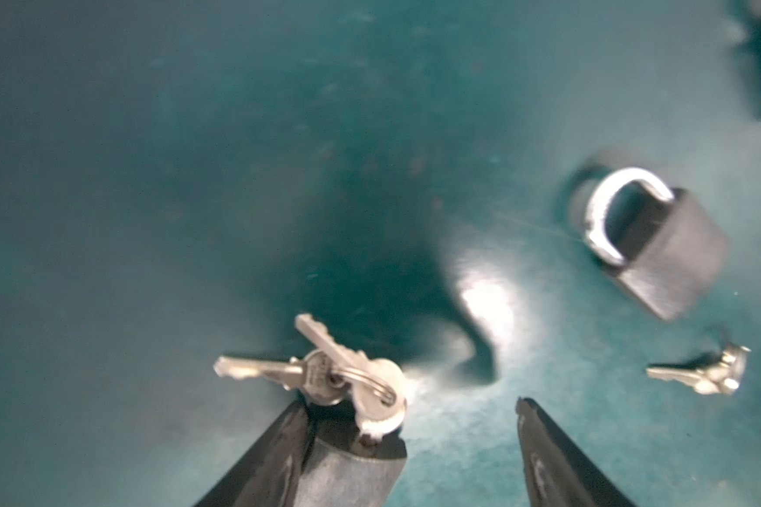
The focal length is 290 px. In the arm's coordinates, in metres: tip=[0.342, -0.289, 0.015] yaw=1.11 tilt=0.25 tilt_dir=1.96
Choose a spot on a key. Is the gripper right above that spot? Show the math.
Key: pixel (304, 375)
Spot straight below the gripper: (404, 399)
Error right in the image ≈ -0.032 m
Error up in the image ≈ 0.014 m
Image right, in the arm's axes = (cos(yaw), sin(yaw)) = (cos(1.11), sin(1.11)) = (0.445, 0.896)
Image up, in the arm's axes = (-sin(yaw), cos(yaw)) = (-0.896, 0.445)
Move = error right · image right + error up · image up = -0.032 · (0.445, 0.896) + 0.014 · (-0.896, 0.445) = (-0.027, -0.022) m
Goal = tip + move = (0.342, -0.289) + (-0.027, -0.022) = (0.315, -0.311) m
Distance to move = √((-0.027)² + (-0.022)²) = 0.035 m
Lined up (within 0.02 m)? 0.035 ≥ 0.02, so no
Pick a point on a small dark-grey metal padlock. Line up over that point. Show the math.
Small dark-grey metal padlock: pixel (665, 262)
Spot straight below the gripper: (404, 399)
Error right in the image ≈ 0.080 m
Error up in the image ≈ 0.046 m
Image right, in the arm's axes = (cos(yaw), sin(yaw)) = (cos(1.11), sin(1.11)) = (0.445, 0.896)
Image up, in the arm's axes = (-sin(yaw), cos(yaw)) = (-0.896, 0.445)
Move = error right · image right + error up · image up = 0.080 · (0.445, 0.896) + 0.046 · (-0.896, 0.445) = (-0.006, 0.092) m
Goal = tip + move = (0.342, -0.289) + (-0.006, 0.092) = (0.336, -0.197) m
Distance to move = √((-0.006)² + 0.092²) = 0.092 m
Lined up already (within 0.02 m)? 0.092 ≥ 0.02, so no
